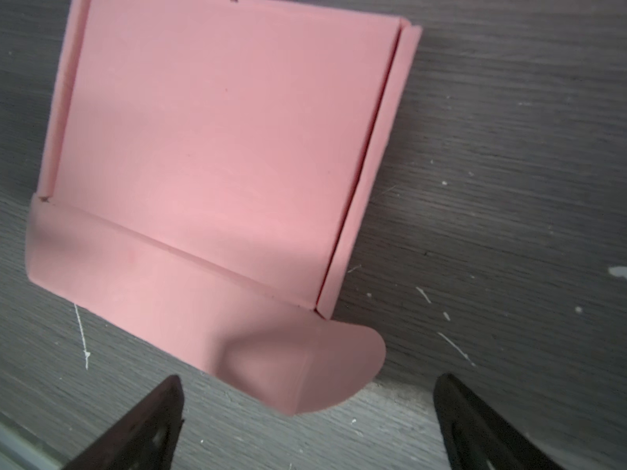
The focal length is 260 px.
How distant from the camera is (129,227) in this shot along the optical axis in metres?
0.12

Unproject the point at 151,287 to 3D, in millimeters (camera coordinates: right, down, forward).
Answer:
(-71, 21, 114)

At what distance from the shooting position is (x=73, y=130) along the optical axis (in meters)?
0.12

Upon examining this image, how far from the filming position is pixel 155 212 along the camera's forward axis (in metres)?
0.11

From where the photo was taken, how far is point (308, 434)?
0.459 feet

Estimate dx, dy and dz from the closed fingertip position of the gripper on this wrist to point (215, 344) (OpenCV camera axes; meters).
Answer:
(-0.038, -0.010, 0.012)

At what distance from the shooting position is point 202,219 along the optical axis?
4.27 inches

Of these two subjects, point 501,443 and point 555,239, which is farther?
point 555,239

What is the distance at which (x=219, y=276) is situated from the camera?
0.11 metres

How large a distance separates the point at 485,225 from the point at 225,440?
176 mm

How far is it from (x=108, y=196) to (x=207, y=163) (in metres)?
0.05

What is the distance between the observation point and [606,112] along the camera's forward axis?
111 millimetres

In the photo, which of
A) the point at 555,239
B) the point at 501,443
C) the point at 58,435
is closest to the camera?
the point at 501,443

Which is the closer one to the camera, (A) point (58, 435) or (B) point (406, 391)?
(B) point (406, 391)

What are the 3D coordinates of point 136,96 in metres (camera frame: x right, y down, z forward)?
(-0.078, -0.057, 0.116)

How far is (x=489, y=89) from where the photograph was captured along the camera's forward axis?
12.1 centimetres

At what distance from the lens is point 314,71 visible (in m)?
0.10

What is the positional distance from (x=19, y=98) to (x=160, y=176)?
0.18m

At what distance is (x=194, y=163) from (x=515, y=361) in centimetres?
16.2

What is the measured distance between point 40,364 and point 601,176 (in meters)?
0.34

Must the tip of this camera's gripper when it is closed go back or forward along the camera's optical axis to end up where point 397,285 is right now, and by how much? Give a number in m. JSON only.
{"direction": "forward", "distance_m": 0.036}

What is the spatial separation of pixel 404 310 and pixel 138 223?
12.8 cm

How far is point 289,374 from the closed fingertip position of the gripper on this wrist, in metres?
0.009

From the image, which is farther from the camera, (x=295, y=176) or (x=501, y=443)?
(x=295, y=176)

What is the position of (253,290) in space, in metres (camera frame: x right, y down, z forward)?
(-0.024, 0.020, 0.102)

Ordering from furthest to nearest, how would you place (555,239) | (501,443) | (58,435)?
1. (58,435)
2. (555,239)
3. (501,443)

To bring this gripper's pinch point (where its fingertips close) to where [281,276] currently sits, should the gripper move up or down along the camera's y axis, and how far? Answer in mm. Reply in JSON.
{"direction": "up", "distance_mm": 36}
